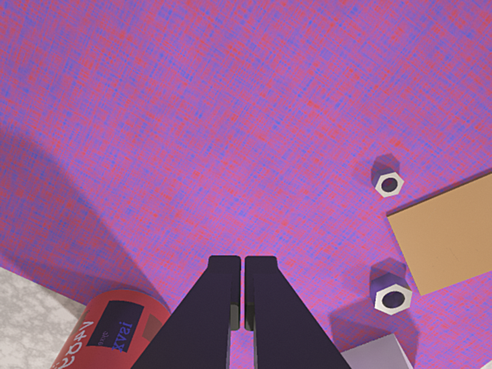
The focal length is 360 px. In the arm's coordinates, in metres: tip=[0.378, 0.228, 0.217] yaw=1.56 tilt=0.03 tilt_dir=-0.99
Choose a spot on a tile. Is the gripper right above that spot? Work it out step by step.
Tile: pixel (447, 234)
Where the gripper would land: (248, 139)
Offset right in the image ≈ 0.143 m
Offset up in the image ≈ -0.067 m
Image right, in the arm's axes = (cos(yaw), sin(yaw)) = (cos(1.56), sin(1.56)) = (0.011, 1.000)
Image up, in the arm's axes = (-sin(yaw), cos(yaw)) = (-1.000, 0.011)
Move = offset right · image right + offset up · image up = 0.143 · (0.011, 1.000) + (-0.067) · (-1.000, 0.011) = (0.069, 0.142) m
New position = tip + move = (0.378, 0.228) + (0.069, 0.142) = (0.447, 0.370) m
Distance to move = √(0.069² + 0.142²) = 0.158 m
Lined up (within 0.02 m)? 0.158 ≥ 0.02, so no
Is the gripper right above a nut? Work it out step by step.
Nut: pixel (392, 187)
Where the gripper would land: (248, 139)
Offset right in the image ≈ 0.096 m
Offset up in the image ≈ -0.030 m
Image right, in the arm's axes = (cos(yaw), sin(yaw)) = (cos(1.56), sin(1.56)) = (0.011, 1.000)
Image up, in the arm's axes = (-sin(yaw), cos(yaw)) = (-1.000, 0.011)
Move = offset right · image right + offset up · image up = 0.096 · (0.011, 1.000) + (-0.030) · (-1.000, 0.011) = (0.031, 0.096) m
New position = tip + move = (0.378, 0.228) + (0.031, 0.096) = (0.409, 0.324) m
Distance to move = √(0.031² + 0.096²) = 0.101 m
Lined up (within 0.02 m)? 0.101 ≥ 0.02, so no
